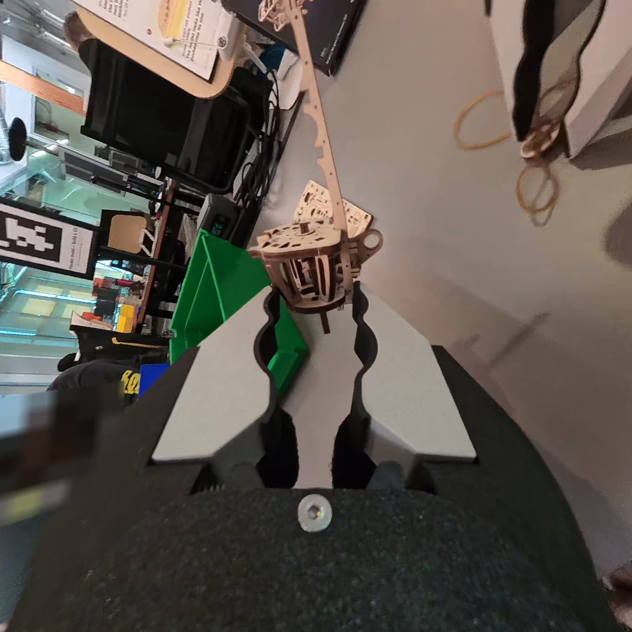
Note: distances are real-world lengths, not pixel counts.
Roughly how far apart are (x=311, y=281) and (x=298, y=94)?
51.0cm

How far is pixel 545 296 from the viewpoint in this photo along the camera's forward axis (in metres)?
0.155

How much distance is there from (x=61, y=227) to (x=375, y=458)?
1.092 m

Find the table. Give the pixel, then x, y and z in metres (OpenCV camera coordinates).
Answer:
[438,235], at (0.095, -0.062, 0.215)

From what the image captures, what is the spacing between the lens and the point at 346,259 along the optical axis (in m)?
0.123

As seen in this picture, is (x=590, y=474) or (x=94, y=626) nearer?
(x=94, y=626)

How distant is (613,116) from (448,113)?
114 mm

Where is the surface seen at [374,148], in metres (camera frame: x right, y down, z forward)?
(0.062, -0.176, 0.296)

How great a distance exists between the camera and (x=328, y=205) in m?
0.343

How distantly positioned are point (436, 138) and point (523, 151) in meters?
0.080

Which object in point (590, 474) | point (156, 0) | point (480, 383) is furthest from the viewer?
point (156, 0)

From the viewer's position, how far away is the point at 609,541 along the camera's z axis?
0.396 feet

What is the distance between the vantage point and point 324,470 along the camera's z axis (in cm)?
27.5

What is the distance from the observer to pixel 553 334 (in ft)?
0.488

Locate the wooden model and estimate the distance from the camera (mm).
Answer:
(303, 264), 124 mm

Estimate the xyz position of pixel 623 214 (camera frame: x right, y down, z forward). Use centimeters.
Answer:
(14.9, -4.9, 13.4)

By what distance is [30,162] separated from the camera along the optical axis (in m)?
4.794

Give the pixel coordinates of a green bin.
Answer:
(216,290)

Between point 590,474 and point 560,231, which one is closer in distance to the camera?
point 590,474

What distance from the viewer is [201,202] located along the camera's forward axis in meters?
2.523
